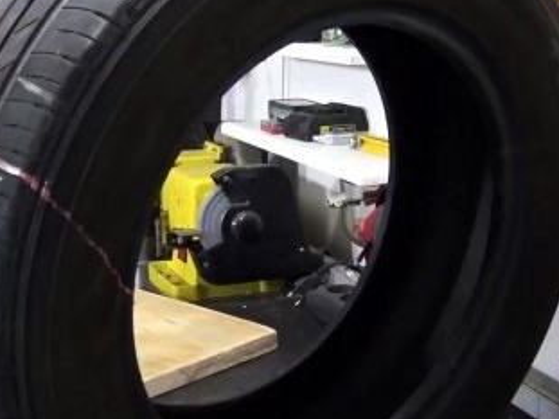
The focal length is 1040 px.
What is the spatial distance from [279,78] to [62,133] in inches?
61.8

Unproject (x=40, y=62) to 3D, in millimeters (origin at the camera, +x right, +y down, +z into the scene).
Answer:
(-142, -88, 612)

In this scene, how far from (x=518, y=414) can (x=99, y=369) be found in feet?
2.92

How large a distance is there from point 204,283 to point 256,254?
11 cm

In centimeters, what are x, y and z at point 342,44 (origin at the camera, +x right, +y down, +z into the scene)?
(11, -28, 177)

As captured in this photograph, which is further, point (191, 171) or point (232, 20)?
point (191, 171)

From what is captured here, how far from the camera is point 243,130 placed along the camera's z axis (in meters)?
1.92

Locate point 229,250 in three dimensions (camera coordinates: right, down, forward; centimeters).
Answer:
(-8, 7, 165)

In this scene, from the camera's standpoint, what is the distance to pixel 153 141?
0.63 metres

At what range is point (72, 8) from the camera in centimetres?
62

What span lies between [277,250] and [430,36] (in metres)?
0.96

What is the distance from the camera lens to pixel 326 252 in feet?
6.32

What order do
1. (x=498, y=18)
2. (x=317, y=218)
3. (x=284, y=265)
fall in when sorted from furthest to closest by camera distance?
(x=317, y=218), (x=284, y=265), (x=498, y=18)

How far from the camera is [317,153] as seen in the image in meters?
1.68

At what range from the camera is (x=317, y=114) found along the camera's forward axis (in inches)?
70.5

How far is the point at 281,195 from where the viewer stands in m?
1.70

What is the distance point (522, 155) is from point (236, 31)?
29 cm

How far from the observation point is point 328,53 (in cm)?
177

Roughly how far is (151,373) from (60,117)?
0.68 metres

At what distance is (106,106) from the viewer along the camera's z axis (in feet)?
1.99

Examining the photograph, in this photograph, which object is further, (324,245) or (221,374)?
(324,245)

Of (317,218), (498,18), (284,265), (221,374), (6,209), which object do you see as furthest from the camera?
(317,218)

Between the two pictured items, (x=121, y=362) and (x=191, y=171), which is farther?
(x=191, y=171)
